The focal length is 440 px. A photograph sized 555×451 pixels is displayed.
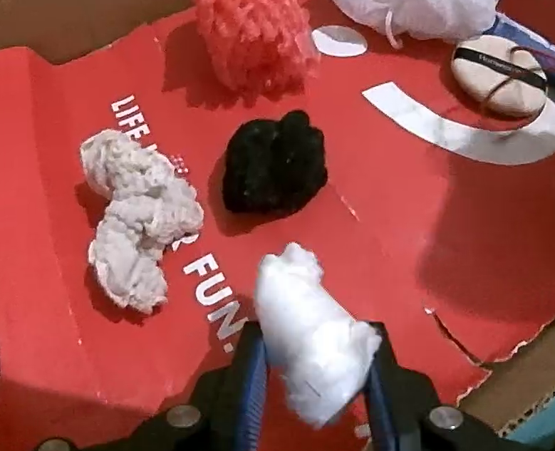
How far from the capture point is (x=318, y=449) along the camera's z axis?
0.121 meters

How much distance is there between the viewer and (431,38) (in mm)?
206

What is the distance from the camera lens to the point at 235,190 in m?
0.156

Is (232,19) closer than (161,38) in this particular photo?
Yes

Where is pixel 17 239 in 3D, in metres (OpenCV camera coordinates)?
(-0.099, 0.005, 0.145)

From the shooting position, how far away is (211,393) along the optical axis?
0.297 ft

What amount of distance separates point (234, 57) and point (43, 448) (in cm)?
15.8

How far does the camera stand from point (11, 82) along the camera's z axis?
18.4cm

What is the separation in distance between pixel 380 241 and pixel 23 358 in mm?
135

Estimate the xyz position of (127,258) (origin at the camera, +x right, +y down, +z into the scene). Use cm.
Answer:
(-4.8, 1.1, 13.3)

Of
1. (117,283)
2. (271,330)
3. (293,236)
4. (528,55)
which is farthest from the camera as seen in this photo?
(528,55)

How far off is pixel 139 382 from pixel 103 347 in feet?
0.057

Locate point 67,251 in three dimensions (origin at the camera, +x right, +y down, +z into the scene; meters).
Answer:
(-0.081, 0.010, 0.154)

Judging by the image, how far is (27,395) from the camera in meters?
0.116

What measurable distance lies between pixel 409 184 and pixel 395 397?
0.107 meters

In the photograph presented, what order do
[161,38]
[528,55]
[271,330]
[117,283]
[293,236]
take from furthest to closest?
[161,38]
[528,55]
[293,236]
[117,283]
[271,330]

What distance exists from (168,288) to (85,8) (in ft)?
0.545

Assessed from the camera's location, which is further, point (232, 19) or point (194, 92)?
point (194, 92)

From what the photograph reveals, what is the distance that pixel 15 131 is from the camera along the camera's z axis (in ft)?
0.559

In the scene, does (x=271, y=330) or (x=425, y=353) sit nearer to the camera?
(x=271, y=330)

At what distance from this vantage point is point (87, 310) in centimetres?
14.5

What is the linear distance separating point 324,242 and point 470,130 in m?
0.092

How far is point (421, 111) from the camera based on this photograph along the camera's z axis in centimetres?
19.2
